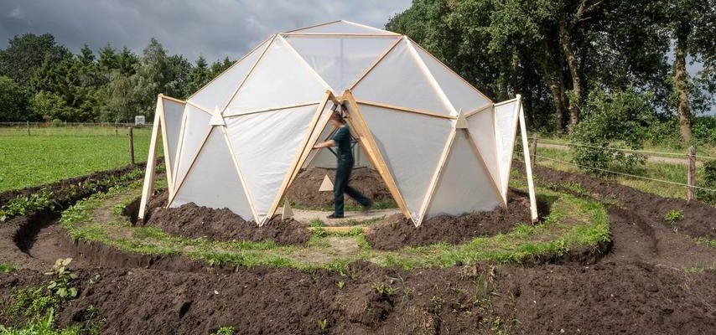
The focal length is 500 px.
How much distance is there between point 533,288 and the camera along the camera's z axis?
4.70 m

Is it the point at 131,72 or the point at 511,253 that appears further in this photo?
the point at 131,72

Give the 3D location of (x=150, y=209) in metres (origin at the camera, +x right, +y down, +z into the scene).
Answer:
(-3.86, 0.79, 9.38)

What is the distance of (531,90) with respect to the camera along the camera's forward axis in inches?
1640

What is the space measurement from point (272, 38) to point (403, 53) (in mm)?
2768

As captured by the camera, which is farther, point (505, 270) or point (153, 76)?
point (153, 76)

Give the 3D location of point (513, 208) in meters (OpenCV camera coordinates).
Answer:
(2.79, 0.73, 9.06)

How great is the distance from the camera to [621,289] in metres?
4.69

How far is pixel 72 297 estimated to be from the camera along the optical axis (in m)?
4.83

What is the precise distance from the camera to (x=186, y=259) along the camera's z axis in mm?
6531

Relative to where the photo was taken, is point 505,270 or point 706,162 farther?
point 706,162

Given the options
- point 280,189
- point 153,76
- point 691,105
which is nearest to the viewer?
point 280,189

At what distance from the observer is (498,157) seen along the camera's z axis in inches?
378

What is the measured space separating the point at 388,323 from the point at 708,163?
30.1ft

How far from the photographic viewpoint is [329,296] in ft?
15.4

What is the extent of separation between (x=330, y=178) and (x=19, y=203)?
611cm

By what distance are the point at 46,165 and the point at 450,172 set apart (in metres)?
15.0

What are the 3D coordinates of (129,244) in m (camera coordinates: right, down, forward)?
(-3.29, 1.10, 7.25)

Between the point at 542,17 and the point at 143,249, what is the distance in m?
23.3

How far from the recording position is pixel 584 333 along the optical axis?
13.7 feet

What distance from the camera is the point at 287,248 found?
722 cm

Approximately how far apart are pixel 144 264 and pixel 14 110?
53222 millimetres

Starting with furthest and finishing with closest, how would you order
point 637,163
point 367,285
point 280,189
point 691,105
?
1. point 691,105
2. point 637,163
3. point 280,189
4. point 367,285
